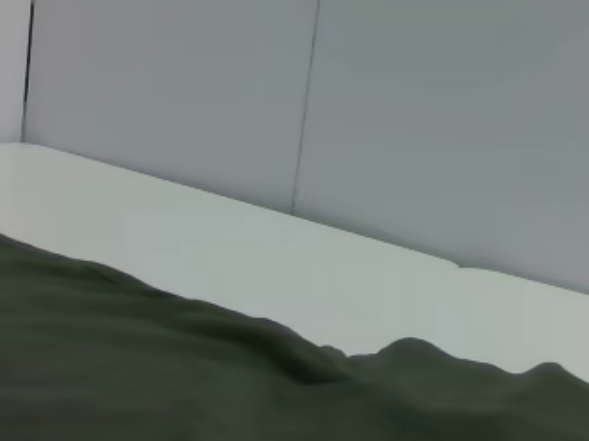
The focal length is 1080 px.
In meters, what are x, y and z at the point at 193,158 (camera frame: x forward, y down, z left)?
(1.083, -0.063, 0.101)

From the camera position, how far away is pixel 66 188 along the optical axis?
1005 mm

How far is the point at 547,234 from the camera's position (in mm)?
882

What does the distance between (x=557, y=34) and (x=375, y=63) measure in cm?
16.4

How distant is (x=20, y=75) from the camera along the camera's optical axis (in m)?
1.183

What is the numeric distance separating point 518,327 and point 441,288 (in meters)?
0.092

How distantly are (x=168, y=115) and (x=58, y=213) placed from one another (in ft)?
0.762

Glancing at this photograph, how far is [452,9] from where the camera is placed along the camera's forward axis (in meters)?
0.907

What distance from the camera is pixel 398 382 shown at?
0.578 metres

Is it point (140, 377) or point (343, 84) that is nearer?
point (140, 377)

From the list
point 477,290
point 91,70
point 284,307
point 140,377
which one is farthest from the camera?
point 91,70

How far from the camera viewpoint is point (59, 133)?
1179mm

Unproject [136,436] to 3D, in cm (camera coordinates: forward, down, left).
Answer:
(48.5, 9.6, 7.0)

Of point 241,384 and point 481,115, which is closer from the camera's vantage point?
point 241,384

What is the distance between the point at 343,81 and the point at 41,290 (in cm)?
39.5

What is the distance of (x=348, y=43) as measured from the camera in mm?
966

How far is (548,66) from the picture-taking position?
866mm

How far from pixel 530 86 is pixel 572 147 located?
59 mm

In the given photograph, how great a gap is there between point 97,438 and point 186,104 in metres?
0.637

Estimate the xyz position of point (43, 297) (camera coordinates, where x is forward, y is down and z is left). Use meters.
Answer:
(0.669, 0.048, 0.155)

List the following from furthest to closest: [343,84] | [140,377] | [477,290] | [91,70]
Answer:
[91,70], [343,84], [477,290], [140,377]

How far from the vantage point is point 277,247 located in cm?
88.8
